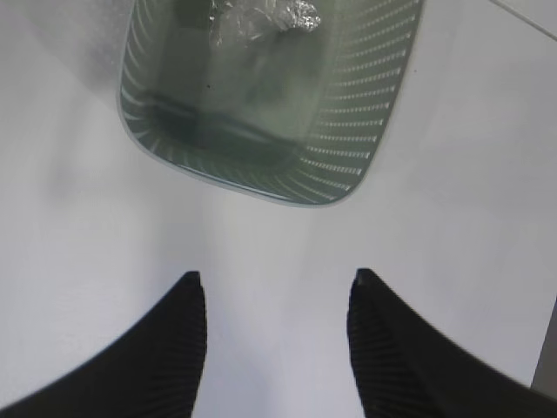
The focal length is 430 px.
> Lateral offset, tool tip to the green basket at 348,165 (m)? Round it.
Right: 0.05 m.
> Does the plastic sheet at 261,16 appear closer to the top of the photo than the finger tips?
Yes.
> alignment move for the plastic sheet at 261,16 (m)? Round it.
Left: 0.01 m, then up: 0.06 m.
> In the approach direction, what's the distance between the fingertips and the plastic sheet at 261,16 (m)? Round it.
0.21 m.
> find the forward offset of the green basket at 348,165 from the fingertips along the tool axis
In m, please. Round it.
0.15 m.
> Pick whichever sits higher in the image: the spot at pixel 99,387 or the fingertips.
The fingertips.
